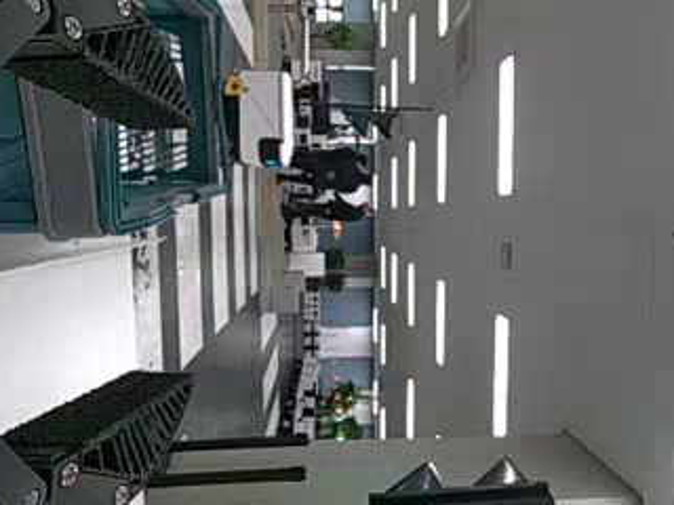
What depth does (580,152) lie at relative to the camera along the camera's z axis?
116.84 inches

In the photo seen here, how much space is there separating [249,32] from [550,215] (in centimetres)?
451.1

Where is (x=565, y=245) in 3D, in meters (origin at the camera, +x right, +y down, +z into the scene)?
(1.624, -0.052, 3.156)

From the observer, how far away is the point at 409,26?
872.9cm

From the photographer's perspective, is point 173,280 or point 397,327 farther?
point 397,327

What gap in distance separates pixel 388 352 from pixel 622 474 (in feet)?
27.061

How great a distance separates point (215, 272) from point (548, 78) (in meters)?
3.170

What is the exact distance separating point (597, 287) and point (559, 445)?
1.096m

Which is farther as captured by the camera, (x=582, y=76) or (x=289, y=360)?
(x=289, y=360)

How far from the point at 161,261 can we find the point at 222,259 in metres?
1.532

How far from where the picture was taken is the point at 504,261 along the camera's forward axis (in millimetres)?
4303

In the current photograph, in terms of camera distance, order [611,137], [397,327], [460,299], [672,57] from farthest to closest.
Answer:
[397,327]
[460,299]
[611,137]
[672,57]

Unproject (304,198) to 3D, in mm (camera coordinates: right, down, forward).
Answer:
(-668, -1123, 9607)

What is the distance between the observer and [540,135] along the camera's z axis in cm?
354.1

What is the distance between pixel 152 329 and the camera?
8.875 ft

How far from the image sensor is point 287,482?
102.82 inches

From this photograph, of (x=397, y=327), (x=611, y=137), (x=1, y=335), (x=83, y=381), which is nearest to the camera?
(x=1, y=335)

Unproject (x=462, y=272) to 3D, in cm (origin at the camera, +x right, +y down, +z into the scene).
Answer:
(157.3, 25.1, 565.1)

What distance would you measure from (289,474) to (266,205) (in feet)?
16.999

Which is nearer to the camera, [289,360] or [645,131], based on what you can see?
[645,131]

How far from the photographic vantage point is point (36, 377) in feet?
1.484

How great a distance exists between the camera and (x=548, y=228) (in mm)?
3414

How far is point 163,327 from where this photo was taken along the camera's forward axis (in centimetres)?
285.6
